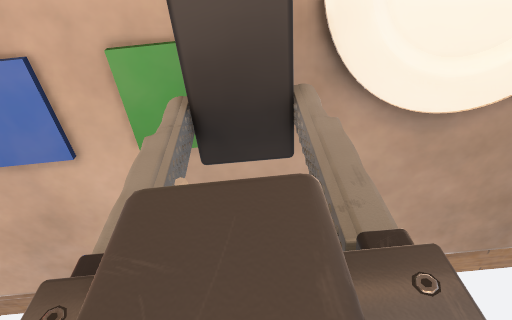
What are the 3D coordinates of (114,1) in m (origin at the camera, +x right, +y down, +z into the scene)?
(-0.097, -0.108, 0.220)

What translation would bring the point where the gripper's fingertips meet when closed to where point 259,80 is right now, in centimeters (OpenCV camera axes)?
(0.8, -0.7, -2.2)

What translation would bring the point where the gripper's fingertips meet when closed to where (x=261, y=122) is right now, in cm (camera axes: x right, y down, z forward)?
(1.0, 1.0, -1.0)

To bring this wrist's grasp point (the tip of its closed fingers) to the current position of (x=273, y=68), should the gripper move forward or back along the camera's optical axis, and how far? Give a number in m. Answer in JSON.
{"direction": "back", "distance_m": 0.025}

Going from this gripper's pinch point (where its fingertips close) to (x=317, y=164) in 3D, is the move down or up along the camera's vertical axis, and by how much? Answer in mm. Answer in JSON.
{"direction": "down", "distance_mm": 30}

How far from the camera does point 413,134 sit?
0.294 m

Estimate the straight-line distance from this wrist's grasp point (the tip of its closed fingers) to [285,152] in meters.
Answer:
0.033

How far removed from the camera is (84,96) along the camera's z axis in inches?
10.15

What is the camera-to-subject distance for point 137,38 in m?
0.234

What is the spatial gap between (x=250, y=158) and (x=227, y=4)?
7.4cm

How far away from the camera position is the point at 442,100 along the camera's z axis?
10.25 inches

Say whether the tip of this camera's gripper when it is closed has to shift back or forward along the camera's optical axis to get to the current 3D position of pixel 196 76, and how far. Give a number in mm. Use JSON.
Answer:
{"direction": "back", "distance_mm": 24}

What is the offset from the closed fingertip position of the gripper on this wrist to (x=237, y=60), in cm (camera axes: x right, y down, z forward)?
(-0.1, -1.5, -2.8)

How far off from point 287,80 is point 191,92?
44 millimetres

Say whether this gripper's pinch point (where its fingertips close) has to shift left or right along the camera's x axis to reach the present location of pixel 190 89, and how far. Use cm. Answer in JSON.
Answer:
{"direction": "left", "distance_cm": 2.3}

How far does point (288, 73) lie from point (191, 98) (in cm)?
4.6

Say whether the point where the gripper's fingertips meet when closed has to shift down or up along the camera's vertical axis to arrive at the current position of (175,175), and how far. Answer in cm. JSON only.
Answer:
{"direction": "down", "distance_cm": 3.4}

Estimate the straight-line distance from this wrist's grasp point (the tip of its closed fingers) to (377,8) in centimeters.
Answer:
12.9

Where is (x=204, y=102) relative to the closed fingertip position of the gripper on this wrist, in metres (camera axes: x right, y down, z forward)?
(-0.017, 0.002, -0.017)

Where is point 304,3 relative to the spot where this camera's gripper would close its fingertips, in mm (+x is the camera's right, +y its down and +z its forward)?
(41, -82, 60)
